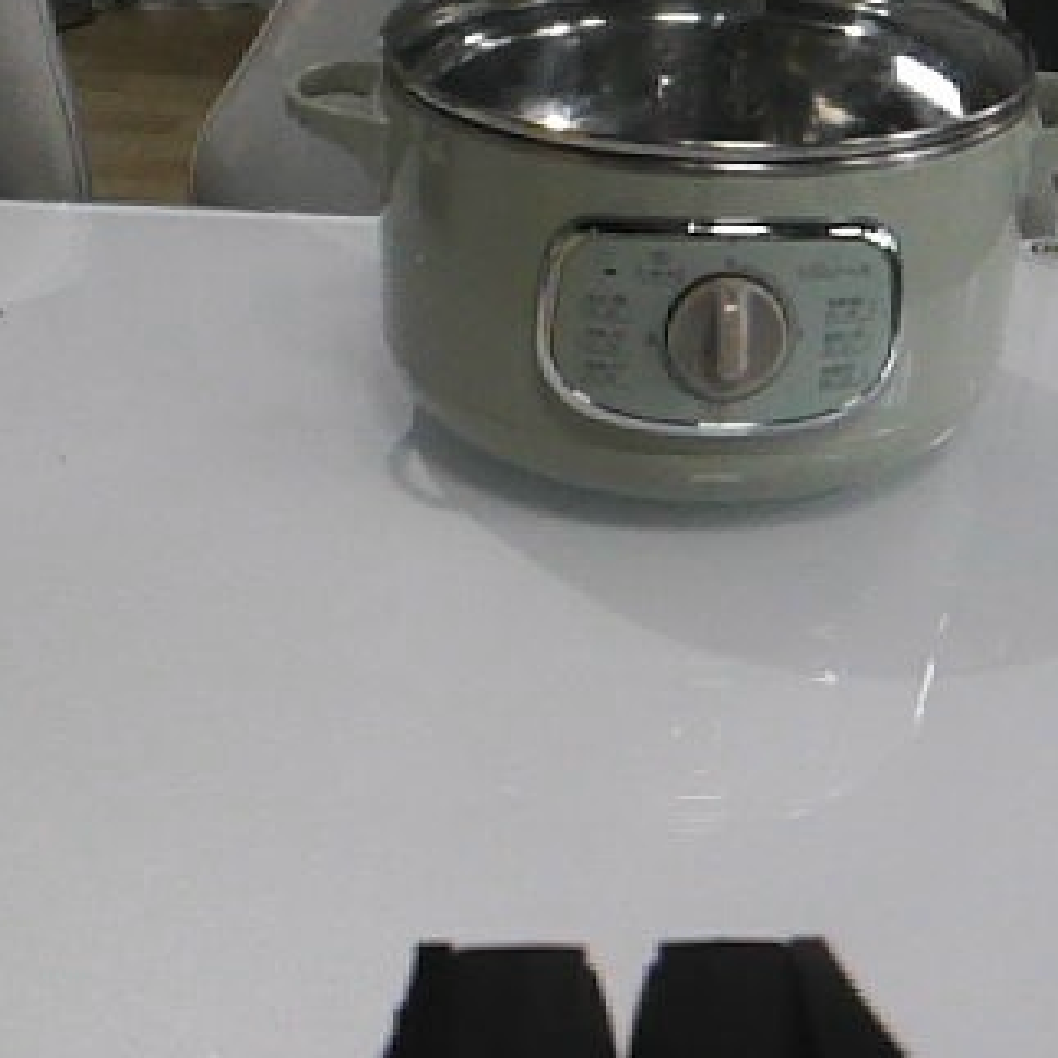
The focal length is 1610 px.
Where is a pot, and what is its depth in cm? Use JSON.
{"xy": [705, 181], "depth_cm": 51.3}
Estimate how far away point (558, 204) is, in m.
0.525
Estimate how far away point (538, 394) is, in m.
0.561
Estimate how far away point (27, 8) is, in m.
0.880
